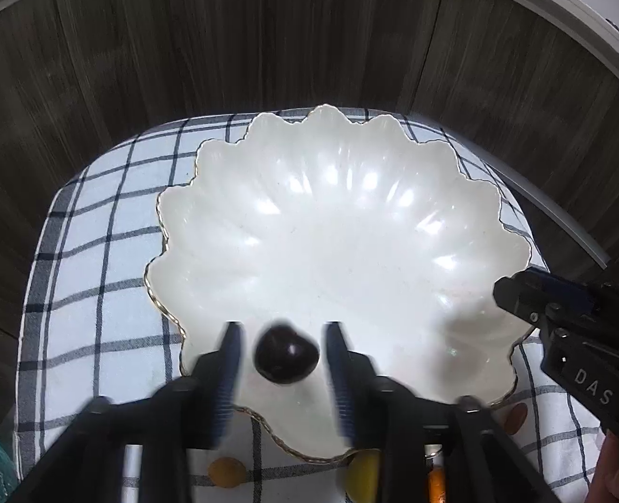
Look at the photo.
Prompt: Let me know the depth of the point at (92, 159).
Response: Roughly 38 cm.

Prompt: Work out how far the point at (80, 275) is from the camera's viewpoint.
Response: Looks like 20 cm.

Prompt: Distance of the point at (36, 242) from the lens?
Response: It's 34 cm away.

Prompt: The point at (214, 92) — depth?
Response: 55 cm or so.

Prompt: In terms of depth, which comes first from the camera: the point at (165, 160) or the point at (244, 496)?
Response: The point at (244, 496), it seems.

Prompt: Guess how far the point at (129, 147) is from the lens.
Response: Approximately 30 cm.

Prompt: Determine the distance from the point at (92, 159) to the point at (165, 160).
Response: 23 cm or so.

